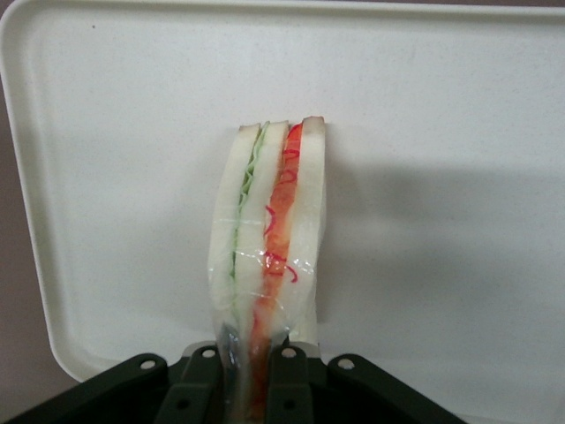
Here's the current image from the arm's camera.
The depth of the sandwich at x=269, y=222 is 149 millimeters.
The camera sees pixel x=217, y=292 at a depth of 139 millimeters.
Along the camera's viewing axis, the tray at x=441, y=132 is 187 millimeters out.
